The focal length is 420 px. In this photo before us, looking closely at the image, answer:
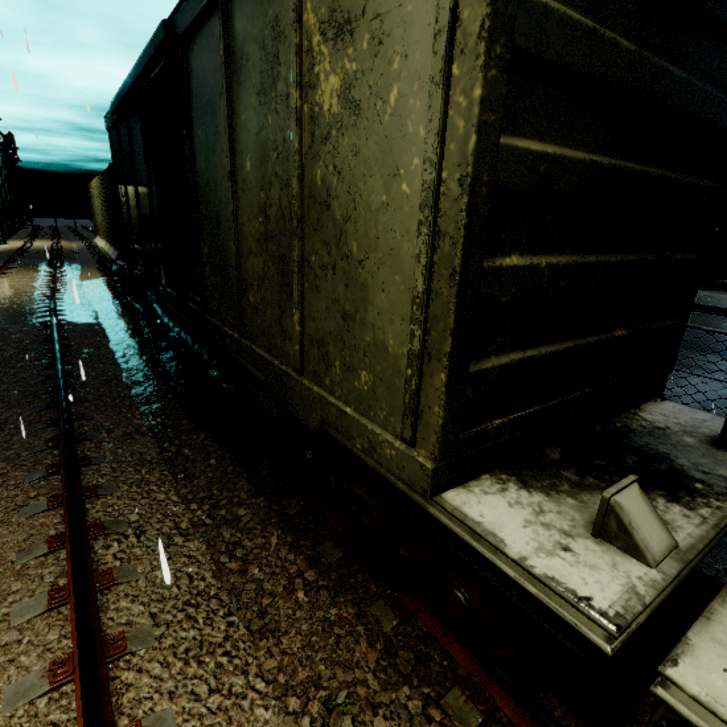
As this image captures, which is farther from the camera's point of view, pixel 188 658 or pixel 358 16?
pixel 188 658

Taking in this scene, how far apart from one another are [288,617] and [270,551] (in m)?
0.71

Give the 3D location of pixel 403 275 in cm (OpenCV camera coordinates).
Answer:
(21, -46, 225)

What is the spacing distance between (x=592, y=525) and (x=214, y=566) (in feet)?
10.3

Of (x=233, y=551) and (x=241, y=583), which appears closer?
(x=241, y=583)

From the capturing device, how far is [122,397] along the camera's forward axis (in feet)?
23.2

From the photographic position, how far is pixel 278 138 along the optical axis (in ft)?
10.3

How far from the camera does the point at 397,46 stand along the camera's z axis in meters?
2.04

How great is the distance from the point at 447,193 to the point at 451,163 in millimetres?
122

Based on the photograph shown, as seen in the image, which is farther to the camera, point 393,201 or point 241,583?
point 241,583

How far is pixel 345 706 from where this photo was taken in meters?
2.68

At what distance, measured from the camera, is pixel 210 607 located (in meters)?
3.34

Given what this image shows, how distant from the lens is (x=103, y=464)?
16.5 ft

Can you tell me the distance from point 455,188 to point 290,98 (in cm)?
174

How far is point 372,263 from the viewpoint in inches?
96.6

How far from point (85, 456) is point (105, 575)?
2.15 meters

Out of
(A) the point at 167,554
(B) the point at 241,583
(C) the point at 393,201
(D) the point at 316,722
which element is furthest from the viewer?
(A) the point at 167,554

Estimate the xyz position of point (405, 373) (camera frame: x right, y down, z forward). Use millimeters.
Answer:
(230, 56, 2359)

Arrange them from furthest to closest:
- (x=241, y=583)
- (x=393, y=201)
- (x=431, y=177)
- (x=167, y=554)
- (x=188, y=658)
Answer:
1. (x=167, y=554)
2. (x=241, y=583)
3. (x=188, y=658)
4. (x=393, y=201)
5. (x=431, y=177)

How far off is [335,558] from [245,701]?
1271mm

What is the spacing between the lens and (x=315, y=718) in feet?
8.62

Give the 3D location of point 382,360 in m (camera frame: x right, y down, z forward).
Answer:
(0.11, -0.02, 2.51)

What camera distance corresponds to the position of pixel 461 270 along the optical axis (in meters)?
1.93
